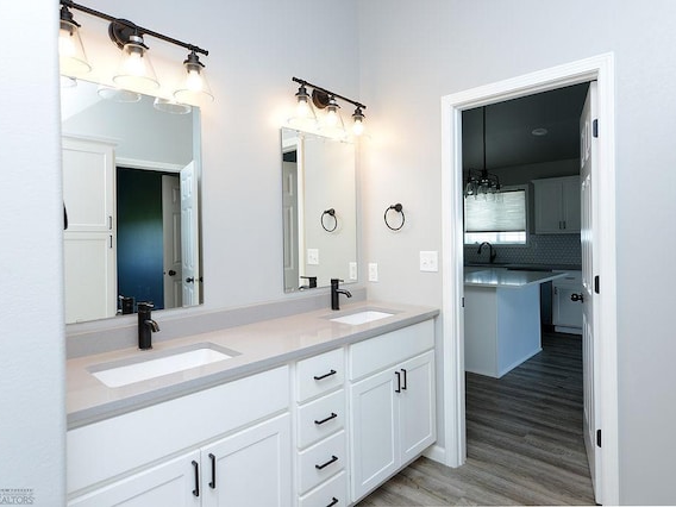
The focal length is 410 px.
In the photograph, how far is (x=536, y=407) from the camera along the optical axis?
122 inches

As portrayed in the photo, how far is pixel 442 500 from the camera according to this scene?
80.1 inches

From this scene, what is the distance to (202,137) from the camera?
6.23 feet

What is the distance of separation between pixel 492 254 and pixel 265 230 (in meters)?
5.93

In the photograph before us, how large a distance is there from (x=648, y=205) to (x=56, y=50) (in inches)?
83.5

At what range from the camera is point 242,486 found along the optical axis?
1.40 metres

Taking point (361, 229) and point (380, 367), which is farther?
point (361, 229)

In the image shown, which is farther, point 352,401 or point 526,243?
point 526,243

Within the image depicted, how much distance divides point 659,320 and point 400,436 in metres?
1.30

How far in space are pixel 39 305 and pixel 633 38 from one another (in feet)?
7.63

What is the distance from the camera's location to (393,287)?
103 inches

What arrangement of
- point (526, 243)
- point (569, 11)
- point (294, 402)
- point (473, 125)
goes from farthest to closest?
point (526, 243) → point (473, 125) → point (569, 11) → point (294, 402)

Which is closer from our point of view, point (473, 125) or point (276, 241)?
point (276, 241)

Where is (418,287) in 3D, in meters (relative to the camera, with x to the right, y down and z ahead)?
(0.49, 0.21, 2.49)

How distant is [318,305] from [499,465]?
1.38m

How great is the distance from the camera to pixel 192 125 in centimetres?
187

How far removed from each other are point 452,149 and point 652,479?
5.93ft

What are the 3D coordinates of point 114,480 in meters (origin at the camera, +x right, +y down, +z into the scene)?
(-0.60, 0.61, 1.12)

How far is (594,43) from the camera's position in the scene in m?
1.85

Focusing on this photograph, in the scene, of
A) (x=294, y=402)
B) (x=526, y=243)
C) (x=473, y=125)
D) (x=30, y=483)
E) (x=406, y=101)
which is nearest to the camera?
(x=30, y=483)

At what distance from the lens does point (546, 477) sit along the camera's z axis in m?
2.19

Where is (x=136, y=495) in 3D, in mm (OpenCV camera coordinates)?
(-561, 674, 1155)

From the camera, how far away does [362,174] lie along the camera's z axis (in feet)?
9.02
